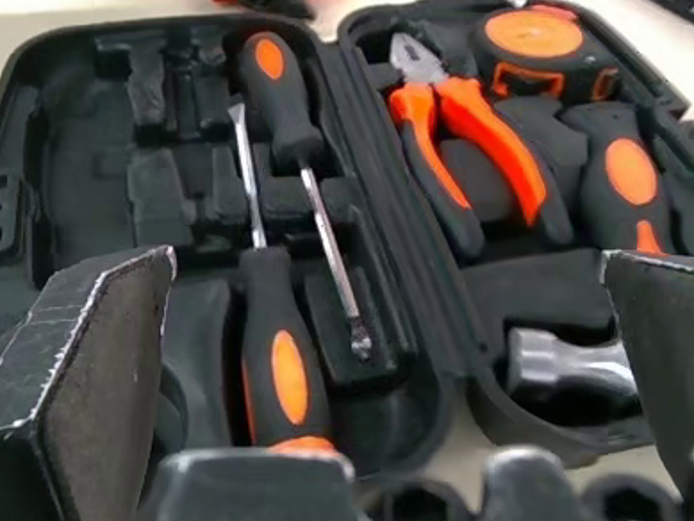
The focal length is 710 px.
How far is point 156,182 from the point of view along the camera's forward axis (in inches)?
10.33

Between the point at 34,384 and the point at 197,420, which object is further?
the point at 197,420

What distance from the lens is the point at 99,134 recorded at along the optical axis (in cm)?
30.4

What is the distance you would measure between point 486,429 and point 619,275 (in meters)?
0.129

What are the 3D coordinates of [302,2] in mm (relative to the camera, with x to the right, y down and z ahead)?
(-25, -141, 383)

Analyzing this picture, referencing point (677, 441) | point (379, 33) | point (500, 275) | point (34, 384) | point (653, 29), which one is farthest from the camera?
point (653, 29)

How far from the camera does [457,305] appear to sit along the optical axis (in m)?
0.227

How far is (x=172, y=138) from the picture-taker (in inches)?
11.81

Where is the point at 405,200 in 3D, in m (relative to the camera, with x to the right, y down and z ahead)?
(0.021, -0.022, 0.258)

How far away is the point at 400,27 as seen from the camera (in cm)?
35.2

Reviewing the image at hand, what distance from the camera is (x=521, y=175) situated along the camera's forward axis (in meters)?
0.276

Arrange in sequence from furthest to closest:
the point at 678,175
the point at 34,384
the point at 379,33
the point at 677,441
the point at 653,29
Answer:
the point at 653,29
the point at 379,33
the point at 678,175
the point at 677,441
the point at 34,384

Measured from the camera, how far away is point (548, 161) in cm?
28.6

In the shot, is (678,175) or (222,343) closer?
(222,343)

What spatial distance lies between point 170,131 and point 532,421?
0.189 m

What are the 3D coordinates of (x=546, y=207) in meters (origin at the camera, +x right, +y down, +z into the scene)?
(0.075, -0.020, 0.265)

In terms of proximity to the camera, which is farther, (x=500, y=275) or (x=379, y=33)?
(x=379, y=33)

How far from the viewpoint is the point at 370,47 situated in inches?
13.58

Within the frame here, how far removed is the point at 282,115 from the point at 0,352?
233mm

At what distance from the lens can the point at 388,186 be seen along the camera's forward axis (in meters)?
0.266

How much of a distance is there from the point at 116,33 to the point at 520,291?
21.9 cm

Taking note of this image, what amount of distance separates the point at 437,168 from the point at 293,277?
0.072 metres

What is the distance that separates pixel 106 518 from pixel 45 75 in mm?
287
